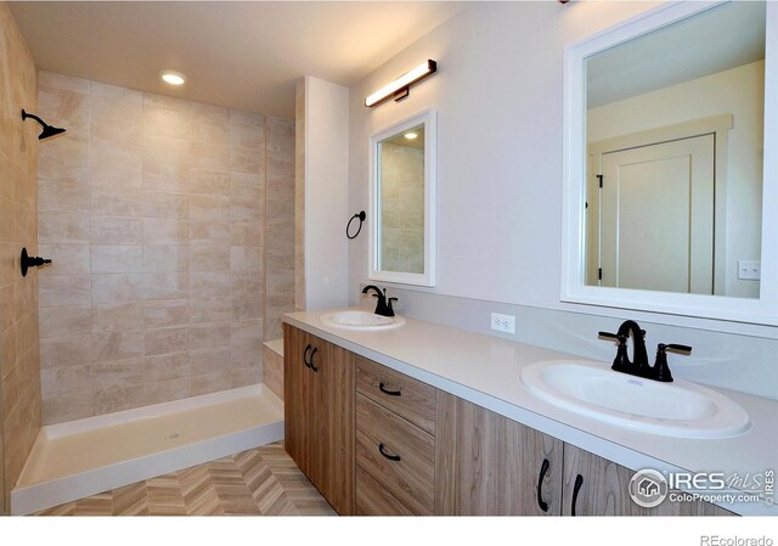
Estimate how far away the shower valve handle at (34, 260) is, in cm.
205.7
